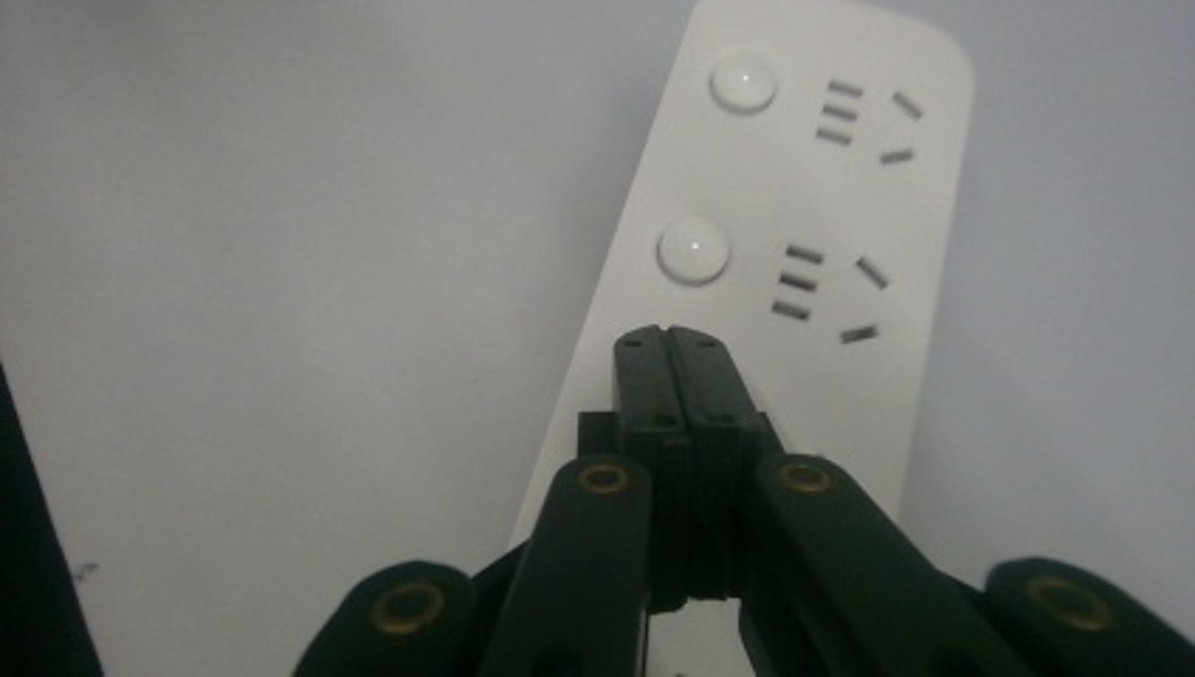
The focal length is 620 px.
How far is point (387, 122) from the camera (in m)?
0.17
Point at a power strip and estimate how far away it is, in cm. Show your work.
Location: (779, 249)
Opposite edges: (609, 257), (931, 317)
Apparent size = sqrt((931 - 609)^2 + (317 - 257)^2) = 328 px
Real size ≈ 6.6 cm
Distance from the camera = focal length * real size / apparent size = 620 * 6.6 / 328 = 12.5 cm
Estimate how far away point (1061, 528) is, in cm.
14.3
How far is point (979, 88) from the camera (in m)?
0.18
